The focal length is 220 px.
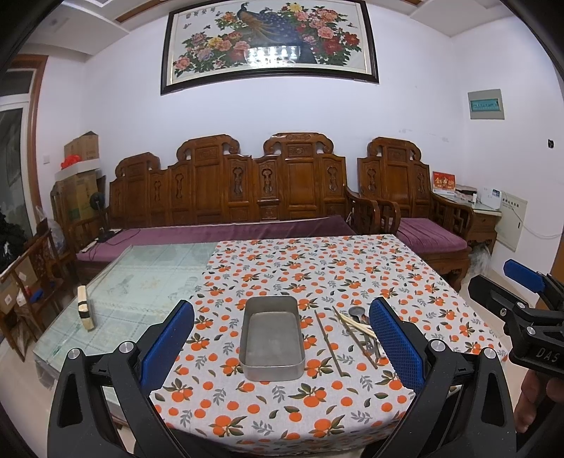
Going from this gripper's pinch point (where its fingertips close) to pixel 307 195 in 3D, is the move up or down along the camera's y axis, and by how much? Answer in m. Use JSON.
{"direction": "up", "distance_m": 0.362}

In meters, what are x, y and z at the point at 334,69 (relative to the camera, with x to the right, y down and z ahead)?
(0.418, -1.341, 1.282)

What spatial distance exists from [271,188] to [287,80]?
88.7cm

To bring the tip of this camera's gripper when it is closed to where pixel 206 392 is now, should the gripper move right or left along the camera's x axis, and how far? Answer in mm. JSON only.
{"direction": "left", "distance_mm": 142}

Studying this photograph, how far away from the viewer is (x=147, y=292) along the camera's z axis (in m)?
0.616

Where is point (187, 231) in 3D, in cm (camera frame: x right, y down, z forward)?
(-67.0, -6.0, 144.6)

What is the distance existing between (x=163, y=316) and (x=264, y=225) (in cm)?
104.8

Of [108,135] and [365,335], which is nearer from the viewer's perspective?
[365,335]

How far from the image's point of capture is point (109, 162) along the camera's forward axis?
59.55 inches

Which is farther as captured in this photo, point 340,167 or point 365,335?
point 340,167

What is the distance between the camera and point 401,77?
1.267 metres

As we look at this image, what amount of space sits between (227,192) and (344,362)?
143.8 cm

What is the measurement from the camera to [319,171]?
60.81 inches

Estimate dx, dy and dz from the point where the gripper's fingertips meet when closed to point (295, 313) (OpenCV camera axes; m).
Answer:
(0.034, 0.151, 0.391)

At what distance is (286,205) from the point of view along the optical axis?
157.7 centimetres

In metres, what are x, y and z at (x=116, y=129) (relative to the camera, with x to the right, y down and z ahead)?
(-1.568, -1.049, 1.402)

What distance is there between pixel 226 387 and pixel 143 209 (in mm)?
1730

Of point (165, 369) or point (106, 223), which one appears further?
point (106, 223)

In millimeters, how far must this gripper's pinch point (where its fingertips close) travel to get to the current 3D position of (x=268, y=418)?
305

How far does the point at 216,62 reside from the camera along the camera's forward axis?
124.8 cm

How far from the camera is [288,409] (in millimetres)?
290

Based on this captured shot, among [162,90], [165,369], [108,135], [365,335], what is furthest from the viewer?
[108,135]

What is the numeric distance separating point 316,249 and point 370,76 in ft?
5.066

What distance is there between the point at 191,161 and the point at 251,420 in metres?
1.688

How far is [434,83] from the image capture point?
1244mm

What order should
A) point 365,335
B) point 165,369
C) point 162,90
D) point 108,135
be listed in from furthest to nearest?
point 108,135 > point 162,90 > point 365,335 > point 165,369

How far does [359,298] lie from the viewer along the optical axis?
1.870ft
